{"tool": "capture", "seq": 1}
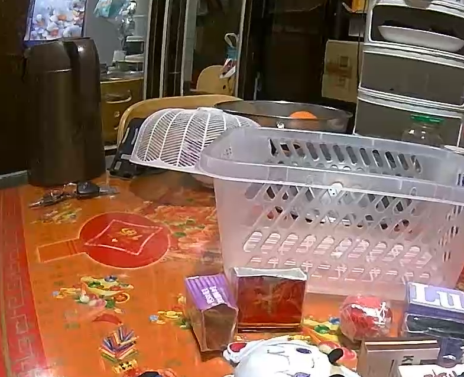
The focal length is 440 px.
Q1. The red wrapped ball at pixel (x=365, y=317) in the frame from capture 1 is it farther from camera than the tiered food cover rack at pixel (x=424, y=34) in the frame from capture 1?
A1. no

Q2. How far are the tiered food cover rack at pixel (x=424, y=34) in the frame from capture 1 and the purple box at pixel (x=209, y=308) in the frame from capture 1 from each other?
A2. 0.683 m

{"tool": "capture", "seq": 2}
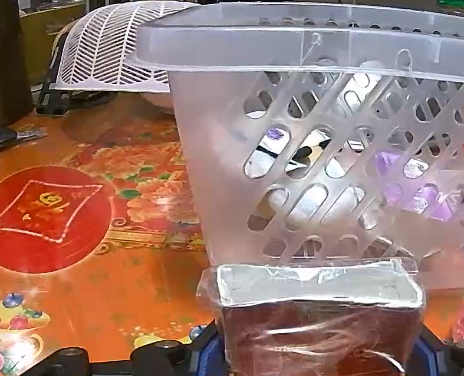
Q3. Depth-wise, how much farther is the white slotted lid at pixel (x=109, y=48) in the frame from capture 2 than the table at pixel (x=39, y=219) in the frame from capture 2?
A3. 0.079 m

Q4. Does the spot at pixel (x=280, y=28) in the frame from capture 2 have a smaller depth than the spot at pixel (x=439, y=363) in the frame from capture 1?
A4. yes

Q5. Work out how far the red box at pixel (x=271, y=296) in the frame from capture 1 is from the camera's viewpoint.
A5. 0.352 m

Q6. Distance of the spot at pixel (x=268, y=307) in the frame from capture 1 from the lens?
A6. 0.355 m

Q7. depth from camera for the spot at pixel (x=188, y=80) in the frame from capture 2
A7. 0.163 m

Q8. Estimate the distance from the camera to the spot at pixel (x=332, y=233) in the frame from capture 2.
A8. 0.193 m

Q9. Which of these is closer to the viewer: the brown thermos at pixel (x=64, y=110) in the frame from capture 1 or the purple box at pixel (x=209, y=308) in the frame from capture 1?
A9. the purple box

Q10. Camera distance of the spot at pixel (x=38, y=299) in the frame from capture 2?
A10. 0.224 m

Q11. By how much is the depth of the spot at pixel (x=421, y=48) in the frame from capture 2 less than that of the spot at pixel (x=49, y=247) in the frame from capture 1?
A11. 0.382 m

